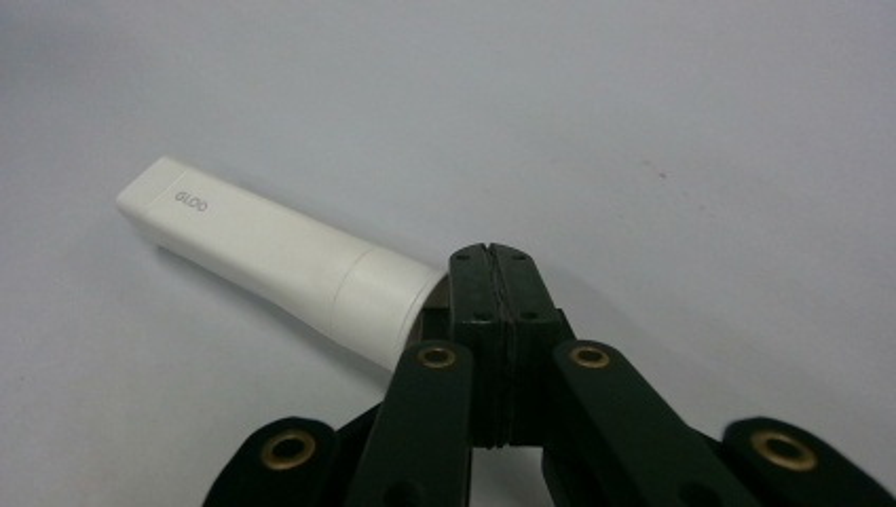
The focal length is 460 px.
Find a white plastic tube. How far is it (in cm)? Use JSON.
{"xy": [353, 288], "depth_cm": 8.6}
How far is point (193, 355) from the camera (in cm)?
11.3
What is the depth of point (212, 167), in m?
0.148
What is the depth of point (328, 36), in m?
0.184
